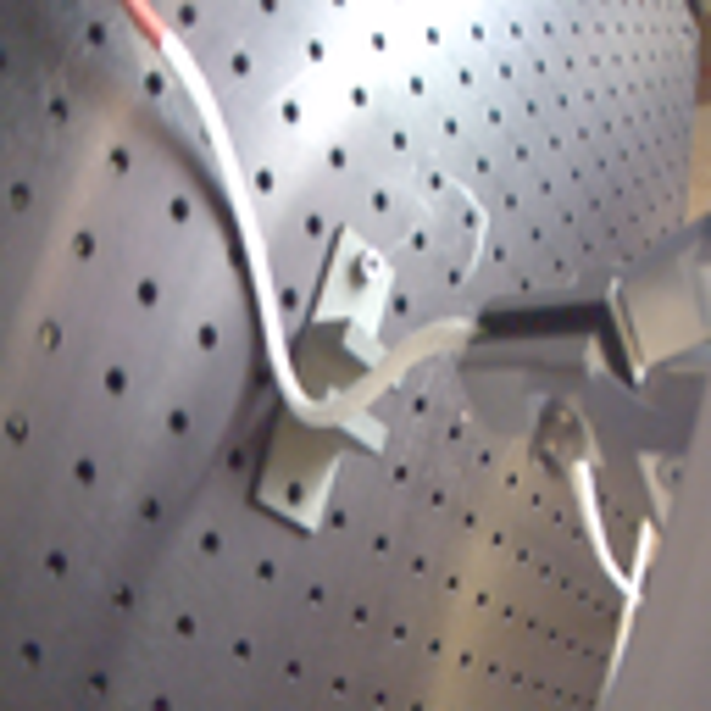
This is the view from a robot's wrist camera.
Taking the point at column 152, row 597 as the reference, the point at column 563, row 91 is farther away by 14 cm.
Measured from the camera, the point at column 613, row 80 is 37 cm away.
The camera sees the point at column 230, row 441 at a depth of 20 cm.
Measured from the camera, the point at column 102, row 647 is 17 cm away.
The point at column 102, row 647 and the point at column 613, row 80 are 39 cm apart.
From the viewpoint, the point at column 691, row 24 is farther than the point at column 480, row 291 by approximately 19 cm.
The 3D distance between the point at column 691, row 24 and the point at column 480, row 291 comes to 39 cm.
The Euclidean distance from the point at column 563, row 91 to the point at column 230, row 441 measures 25 cm.
